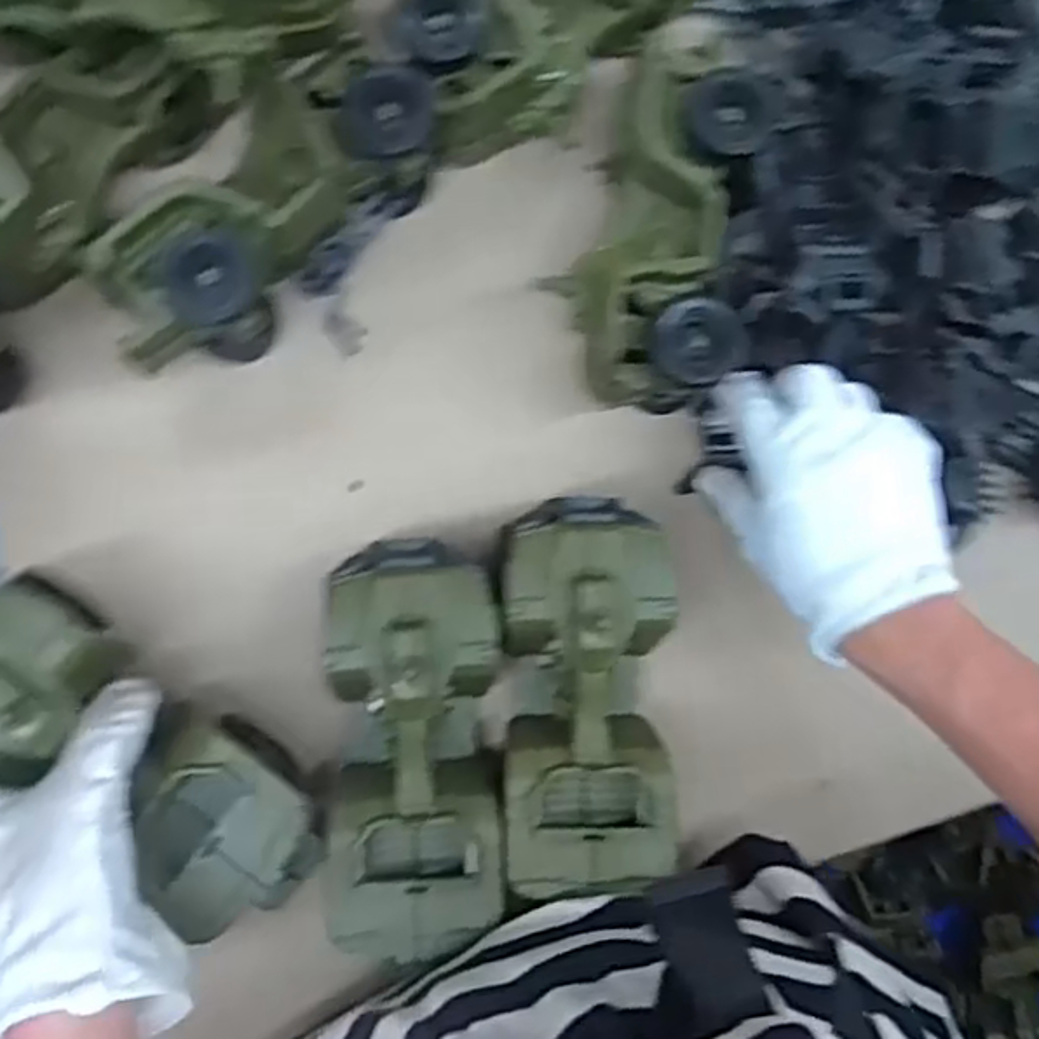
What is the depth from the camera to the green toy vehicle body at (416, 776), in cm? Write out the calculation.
Edge pixels: (416, 539), (413, 962)
Real span across the view ~ 20.1 cm
Span in pixels = sqrt((416 - 413)**2 + (962 - 539)**2) = 423 px
Focal length ~ 1040 px
Distance from the camera = focal length * real span / span in pixels = 1040 * 20.1 / 423 = 49.4 cm
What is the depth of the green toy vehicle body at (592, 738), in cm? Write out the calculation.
Edge pixels: (581, 496), (597, 893)
Real span across the view ~ 19.2 cm
Span in pixels = sqrt((597 - 581)**2 + (893 - 496)**2) = 397 px
Distance from the camera = focal length * real span / span in pixels = 1040 * 19.2 / 397 = 50.3 cm
